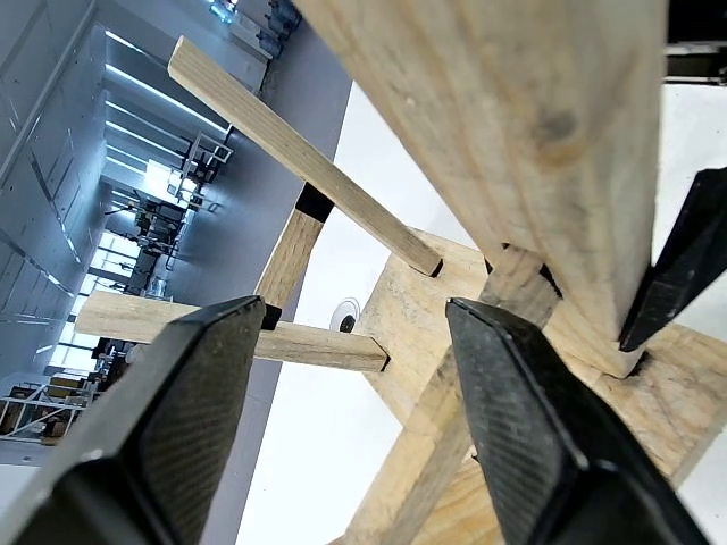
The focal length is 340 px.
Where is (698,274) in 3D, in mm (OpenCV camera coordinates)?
(81, -4, 83)

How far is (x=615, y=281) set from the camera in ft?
0.266

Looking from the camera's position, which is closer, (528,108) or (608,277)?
(528,108)

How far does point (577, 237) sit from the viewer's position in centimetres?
6.7

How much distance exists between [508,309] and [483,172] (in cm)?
4.0

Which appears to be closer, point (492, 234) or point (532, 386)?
point (532, 386)

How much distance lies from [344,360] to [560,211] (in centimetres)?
20.7

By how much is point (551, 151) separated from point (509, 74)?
1.4 cm

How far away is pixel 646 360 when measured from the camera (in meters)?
0.153

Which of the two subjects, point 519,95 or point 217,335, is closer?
point 519,95

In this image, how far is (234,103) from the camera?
0.509ft

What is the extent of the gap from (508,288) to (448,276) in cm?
16.3

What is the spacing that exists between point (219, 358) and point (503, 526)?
67 millimetres

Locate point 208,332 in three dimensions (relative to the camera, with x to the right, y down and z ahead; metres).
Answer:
(-0.032, 0.009, 0.071)

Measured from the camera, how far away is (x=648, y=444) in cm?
14.3

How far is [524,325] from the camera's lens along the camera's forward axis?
0.230ft

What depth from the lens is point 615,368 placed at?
14.4 cm

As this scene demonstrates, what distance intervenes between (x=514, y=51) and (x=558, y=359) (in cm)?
5.0

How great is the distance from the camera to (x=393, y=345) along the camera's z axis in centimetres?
27.1

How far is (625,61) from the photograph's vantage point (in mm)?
44

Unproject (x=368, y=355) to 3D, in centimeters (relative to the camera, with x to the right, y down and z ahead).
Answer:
(0.4, 5.1, 26.2)

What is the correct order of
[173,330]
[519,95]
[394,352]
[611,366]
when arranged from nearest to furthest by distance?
[519,95] < [173,330] < [611,366] < [394,352]

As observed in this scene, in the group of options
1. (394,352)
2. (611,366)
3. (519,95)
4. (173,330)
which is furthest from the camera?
(394,352)
